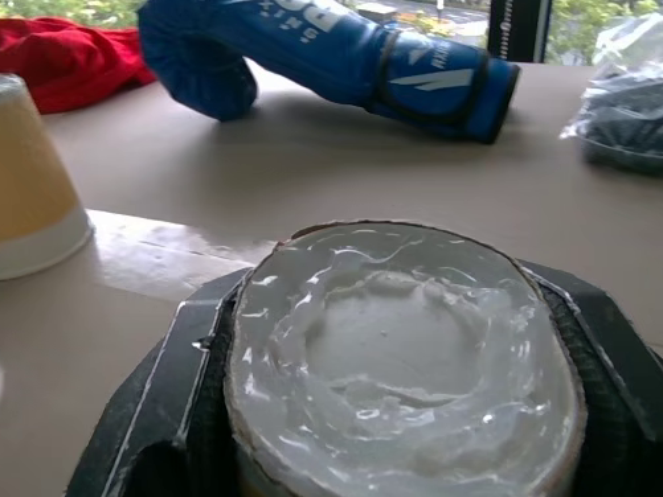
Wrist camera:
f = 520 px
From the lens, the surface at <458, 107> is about 13.5 inches away.
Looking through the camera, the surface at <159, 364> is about 2.6 inches away.
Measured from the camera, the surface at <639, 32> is 14.2 inches away.
